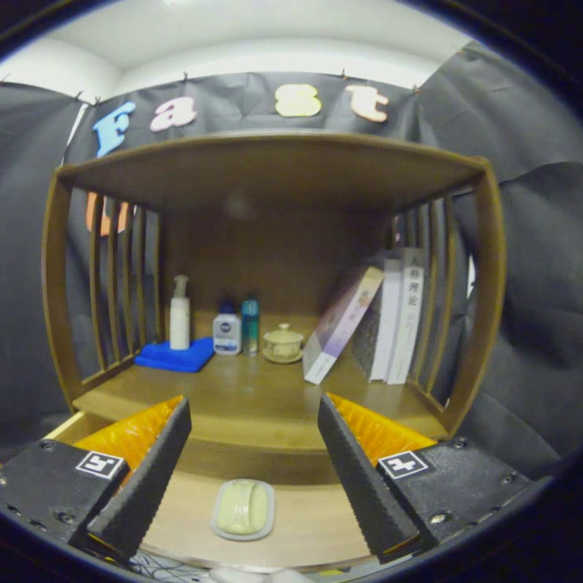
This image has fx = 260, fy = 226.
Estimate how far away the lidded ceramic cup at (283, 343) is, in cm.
52.0
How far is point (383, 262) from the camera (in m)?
0.385
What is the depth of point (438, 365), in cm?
31.1
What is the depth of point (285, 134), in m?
0.208
